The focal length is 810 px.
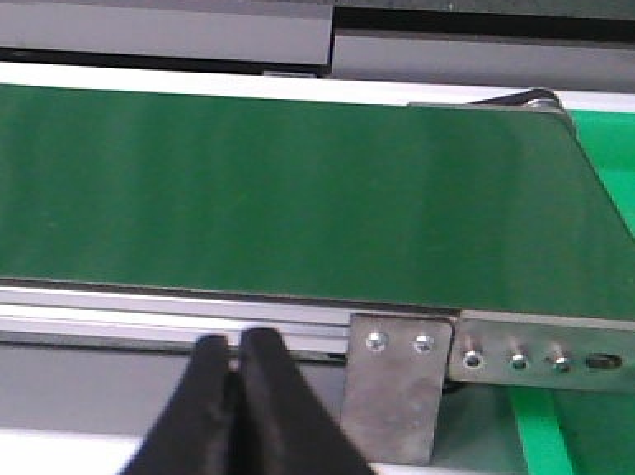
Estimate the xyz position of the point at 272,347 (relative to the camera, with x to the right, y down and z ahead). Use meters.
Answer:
(-0.006, 0.014, 0.109)

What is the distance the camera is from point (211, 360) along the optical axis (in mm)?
103

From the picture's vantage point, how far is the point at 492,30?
1.915ft

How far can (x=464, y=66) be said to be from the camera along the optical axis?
1.948 ft

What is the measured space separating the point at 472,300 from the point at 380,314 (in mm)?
32

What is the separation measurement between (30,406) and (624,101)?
0.454m

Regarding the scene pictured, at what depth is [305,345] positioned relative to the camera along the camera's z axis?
28.5 cm

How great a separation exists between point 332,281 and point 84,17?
0.361m

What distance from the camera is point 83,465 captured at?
300mm

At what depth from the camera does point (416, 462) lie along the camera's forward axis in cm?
31.5

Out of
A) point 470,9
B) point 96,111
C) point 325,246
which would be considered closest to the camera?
point 325,246

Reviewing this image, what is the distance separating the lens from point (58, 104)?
0.374m

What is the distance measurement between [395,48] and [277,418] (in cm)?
52.2

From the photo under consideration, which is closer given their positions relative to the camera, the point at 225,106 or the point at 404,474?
the point at 404,474

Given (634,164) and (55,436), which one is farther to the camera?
(634,164)

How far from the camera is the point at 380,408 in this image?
29.9 centimetres

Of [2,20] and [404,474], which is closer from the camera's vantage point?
[404,474]

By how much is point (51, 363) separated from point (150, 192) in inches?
3.34

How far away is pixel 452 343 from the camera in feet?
0.922

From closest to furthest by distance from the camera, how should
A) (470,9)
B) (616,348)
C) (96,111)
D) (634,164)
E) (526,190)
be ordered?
(616,348) → (526,190) → (96,111) → (634,164) → (470,9)

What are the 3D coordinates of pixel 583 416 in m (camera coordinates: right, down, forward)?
(0.103, 0.069, 0.340)

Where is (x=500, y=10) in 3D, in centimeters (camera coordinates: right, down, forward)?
(12.1, -15.1, 54.7)

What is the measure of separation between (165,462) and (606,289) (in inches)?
9.54
